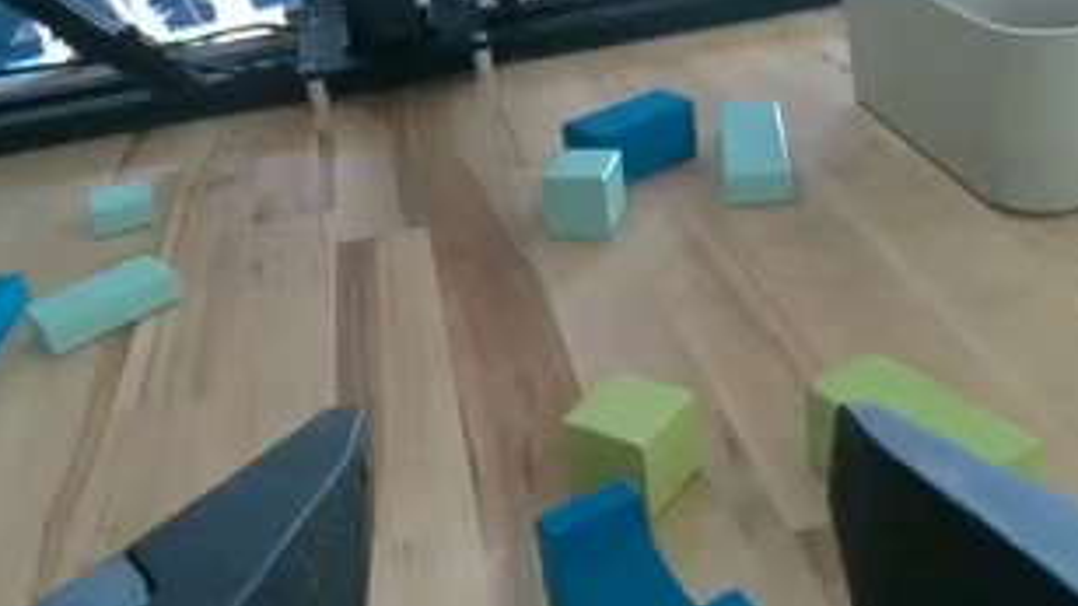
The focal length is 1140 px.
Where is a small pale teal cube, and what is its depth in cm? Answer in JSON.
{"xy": [582, 187], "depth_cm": 50.4}
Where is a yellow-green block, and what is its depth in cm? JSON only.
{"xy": [638, 425], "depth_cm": 33.3}
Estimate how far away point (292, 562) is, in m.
0.078
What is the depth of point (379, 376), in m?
0.434
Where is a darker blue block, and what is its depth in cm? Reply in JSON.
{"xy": [645, 127], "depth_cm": 55.0}
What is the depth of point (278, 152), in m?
0.664
